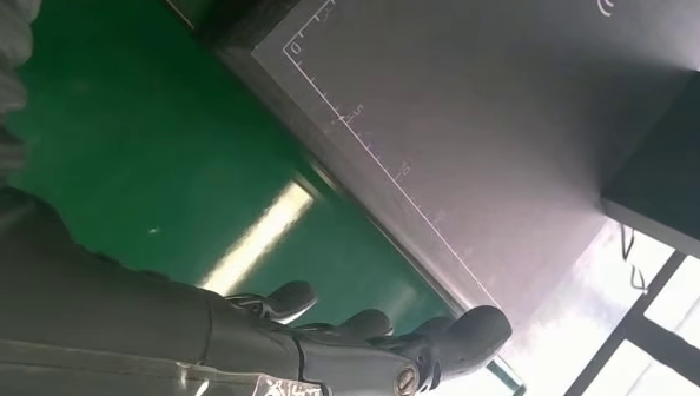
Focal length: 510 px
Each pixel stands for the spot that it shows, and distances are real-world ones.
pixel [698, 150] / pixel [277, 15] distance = 0.292 m
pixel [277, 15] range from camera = 0.165 m
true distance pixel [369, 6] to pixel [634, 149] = 0.242 m
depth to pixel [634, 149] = 0.333 m
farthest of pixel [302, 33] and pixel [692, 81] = Pixel [692, 81]
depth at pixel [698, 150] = 0.315 m
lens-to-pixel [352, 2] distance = 0.177 m
